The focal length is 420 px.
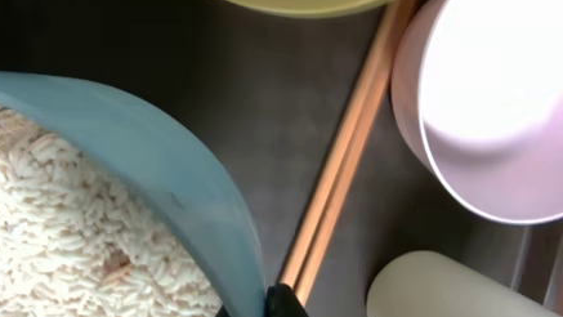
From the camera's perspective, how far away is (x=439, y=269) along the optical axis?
8.20 inches

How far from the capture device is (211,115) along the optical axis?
19.3cm

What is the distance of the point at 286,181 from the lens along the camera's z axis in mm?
209

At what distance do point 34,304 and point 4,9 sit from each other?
120 mm

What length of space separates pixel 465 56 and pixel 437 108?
29 mm

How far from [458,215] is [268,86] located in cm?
12.9

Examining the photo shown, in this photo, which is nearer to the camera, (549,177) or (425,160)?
(425,160)

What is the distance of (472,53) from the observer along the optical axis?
8.34 inches

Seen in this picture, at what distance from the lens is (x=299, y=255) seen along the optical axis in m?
0.217

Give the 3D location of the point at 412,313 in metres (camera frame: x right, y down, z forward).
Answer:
(0.058, 0.069, 0.189)

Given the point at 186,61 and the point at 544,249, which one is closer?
the point at 186,61

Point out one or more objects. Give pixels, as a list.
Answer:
- bowl (179, 183)

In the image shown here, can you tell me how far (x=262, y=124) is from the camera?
20.0 cm

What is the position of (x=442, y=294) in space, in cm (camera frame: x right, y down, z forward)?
(7.0, 6.0, 18.7)

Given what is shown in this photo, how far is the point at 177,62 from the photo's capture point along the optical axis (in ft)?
0.604

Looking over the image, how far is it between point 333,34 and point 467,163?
9.6 cm

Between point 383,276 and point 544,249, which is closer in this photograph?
point 383,276

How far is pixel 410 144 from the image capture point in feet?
0.676
